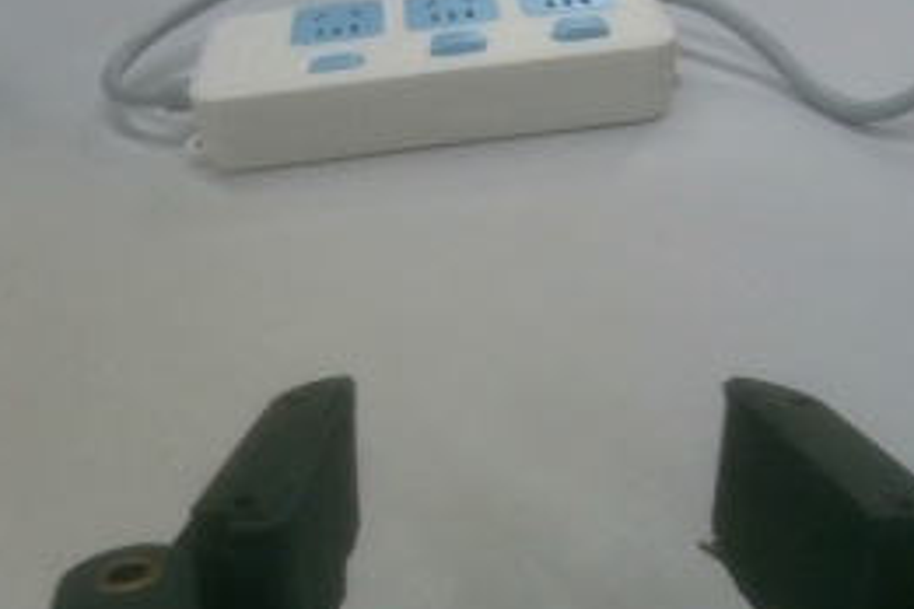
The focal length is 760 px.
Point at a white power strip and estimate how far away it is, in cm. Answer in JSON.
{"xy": [506, 57], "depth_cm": 25.2}
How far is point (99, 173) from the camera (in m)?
0.279
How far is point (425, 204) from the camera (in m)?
0.249
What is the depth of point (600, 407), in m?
0.185
